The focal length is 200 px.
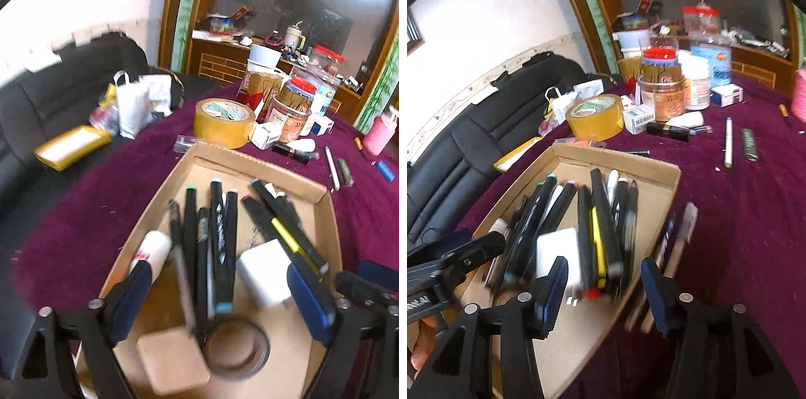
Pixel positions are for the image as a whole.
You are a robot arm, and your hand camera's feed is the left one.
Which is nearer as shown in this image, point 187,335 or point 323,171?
point 187,335

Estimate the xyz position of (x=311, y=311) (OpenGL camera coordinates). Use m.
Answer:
(0.049, -0.051, -0.068)

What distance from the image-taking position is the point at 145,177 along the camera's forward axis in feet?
0.862

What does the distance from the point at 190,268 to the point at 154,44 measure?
1.821 metres

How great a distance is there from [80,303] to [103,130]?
0.863m

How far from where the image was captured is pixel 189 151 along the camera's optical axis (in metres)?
0.253

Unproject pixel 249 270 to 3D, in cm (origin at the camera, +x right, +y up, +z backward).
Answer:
(4.4, -6.4, -16.4)

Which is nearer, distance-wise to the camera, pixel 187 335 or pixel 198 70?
pixel 187 335

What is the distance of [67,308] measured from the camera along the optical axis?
14.3 cm

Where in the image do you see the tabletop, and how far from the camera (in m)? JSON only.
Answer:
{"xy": [381, 217], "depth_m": 0.277}

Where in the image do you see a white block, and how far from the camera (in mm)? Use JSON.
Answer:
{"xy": [264, 278], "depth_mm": 159}

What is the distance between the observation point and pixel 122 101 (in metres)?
0.723

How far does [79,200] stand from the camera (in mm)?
226

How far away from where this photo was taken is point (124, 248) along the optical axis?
0.509ft

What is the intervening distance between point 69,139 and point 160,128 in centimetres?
71.8

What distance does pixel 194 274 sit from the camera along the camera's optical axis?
0.559ft

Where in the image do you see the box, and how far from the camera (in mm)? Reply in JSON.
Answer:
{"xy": [325, 198], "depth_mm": 241}

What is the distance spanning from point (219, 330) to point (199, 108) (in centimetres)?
32.0

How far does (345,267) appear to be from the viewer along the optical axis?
20.4cm

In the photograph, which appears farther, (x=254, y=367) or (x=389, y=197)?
(x=389, y=197)
